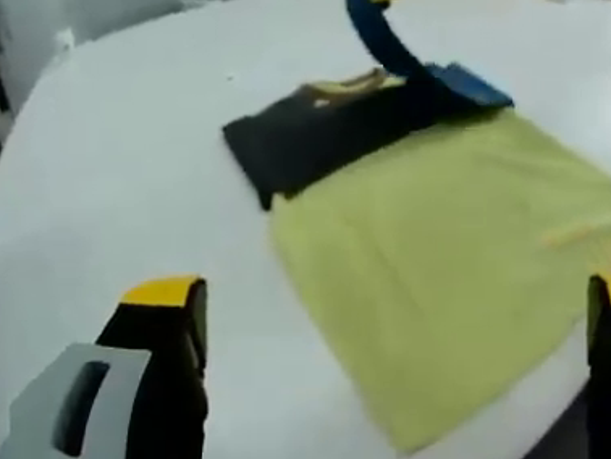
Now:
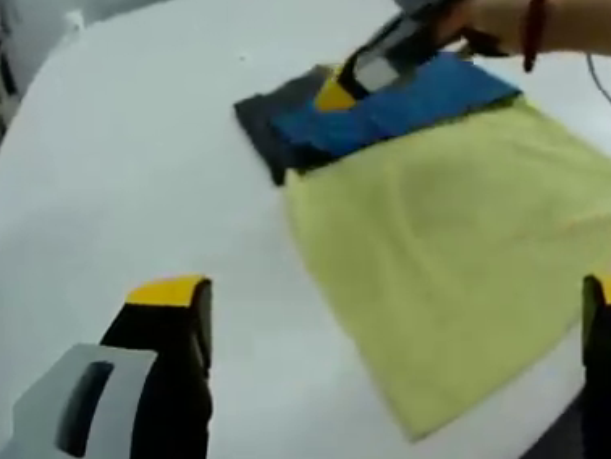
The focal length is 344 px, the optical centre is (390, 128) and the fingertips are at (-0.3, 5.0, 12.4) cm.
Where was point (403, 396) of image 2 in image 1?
[392, 413]
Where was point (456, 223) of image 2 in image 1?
[445, 241]
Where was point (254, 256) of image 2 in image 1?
[244, 277]
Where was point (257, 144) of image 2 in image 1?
[245, 167]
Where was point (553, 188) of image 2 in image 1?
[544, 201]
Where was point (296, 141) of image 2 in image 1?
[284, 162]
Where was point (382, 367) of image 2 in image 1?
[371, 386]
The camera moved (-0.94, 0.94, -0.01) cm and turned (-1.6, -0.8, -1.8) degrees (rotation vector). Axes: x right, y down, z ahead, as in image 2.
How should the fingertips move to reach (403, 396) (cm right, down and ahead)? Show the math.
Same point in image 1: (392, 413)
Lens distortion: too large to triangulate
Estimated depth: about 16.8 cm
Right of the camera: about 0.8 cm
Down from the camera: about 17.0 cm
Offset = (right, down, depth) - fingertips = (0.8, 17.0, 16.8) - (-0.3, 5.0, 12.4) = (1.1, 12.0, 4.4) cm
Is that point where the fingertips would close? no
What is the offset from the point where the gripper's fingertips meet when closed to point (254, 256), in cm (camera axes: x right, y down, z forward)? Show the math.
Same point in image 1: (244, 277)
Lens distortion: too large to triangulate
Estimated depth: about 24.6 cm
Right of the camera: about -10.9 cm
Down from the camera: about 10.3 cm
Offset = (right, down, depth) - fingertips = (-10.9, 10.3, 24.6) - (-0.3, 5.0, 12.4) = (-10.6, 5.3, 12.2) cm
Is that point where the fingertips would close? no
